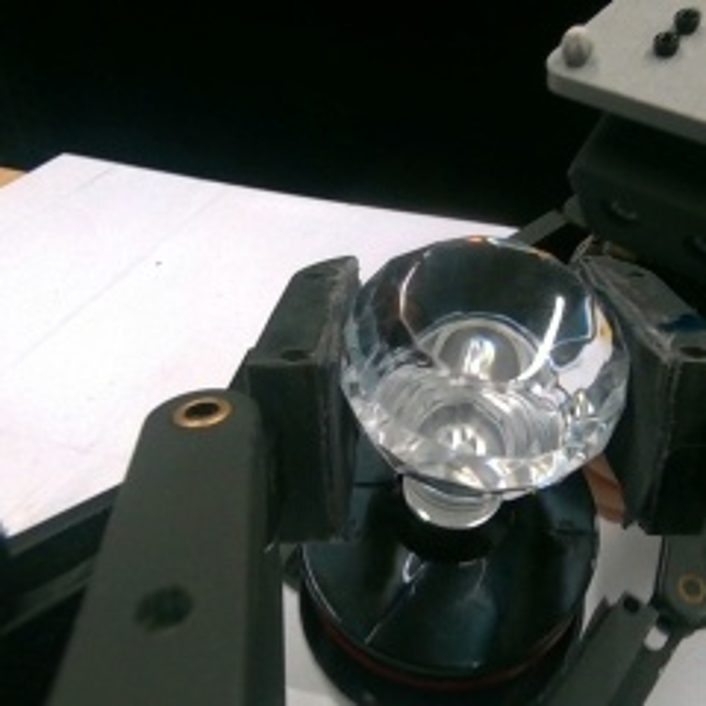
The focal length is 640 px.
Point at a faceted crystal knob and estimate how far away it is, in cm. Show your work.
Pixel: (483, 354)
Endpoints: (420, 252), (546, 485)
Size in the image = √((546 − 420)² + (485 − 252)²) = 265 px
Physical size ≈ 3.5 cm
Distance = focal length × physical size / size in the image = 640 × 3.5 / 265 = 8.5 cm
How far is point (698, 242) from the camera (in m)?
0.120
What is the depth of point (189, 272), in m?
0.402
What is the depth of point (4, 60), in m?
1.058
